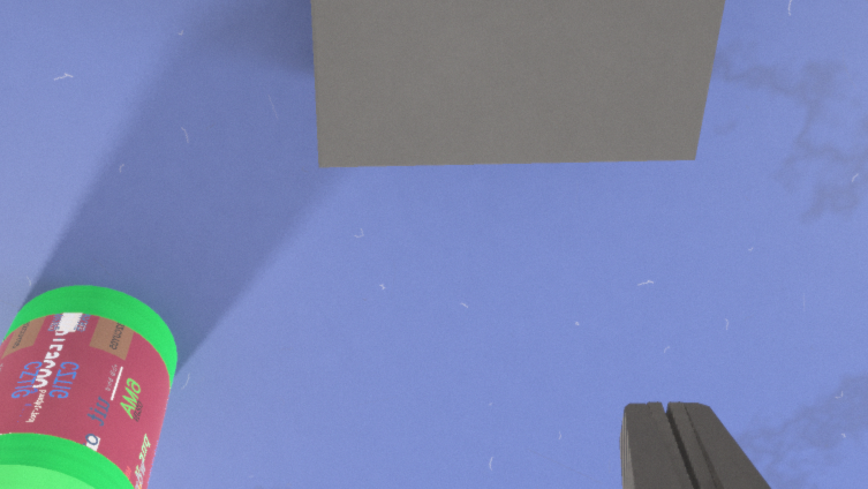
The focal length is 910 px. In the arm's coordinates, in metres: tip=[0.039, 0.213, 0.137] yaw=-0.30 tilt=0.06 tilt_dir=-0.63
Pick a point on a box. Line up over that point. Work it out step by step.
Box: pixel (513, 46)
Spot straight below the gripper: (507, 55)
Error right in the image ≈ 0.000 m
Error up in the image ≈ 0.002 m
Image right, in the arm's axes = (cos(yaw), sin(yaw)) = (cos(-0.30), sin(-0.30)) = (0.955, -0.296)
Image up, in the arm's axes = (-sin(yaw), cos(yaw)) = (0.296, 0.955)
Move = error right × image right + error up × image up = 0.000 × (0.955, -0.296) + 0.002 × (0.296, 0.955) = (0.001, 0.002) m
Target = tip + move = (0.039, 0.213) + (0.001, 0.002) = (0.040, 0.215) m
Distance to move = √(0.001² + 0.002²) = 0.002 m
Already lined up (within 0.02 m)? 0.002 < 0.02, so yes
